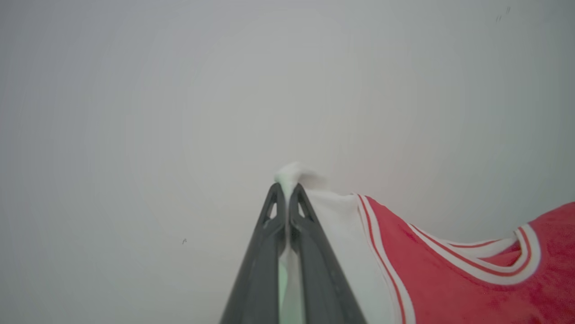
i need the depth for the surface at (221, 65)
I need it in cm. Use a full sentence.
The surface at (221, 65) appears at a camera distance of 34.7 cm.
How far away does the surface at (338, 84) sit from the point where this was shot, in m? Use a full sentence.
The depth of the surface at (338, 84) is 0.371 m.
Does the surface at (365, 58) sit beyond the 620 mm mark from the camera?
Nope
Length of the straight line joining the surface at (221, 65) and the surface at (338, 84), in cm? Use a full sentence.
The distance separating the surface at (221, 65) and the surface at (338, 84) is roughly 19.2 cm.
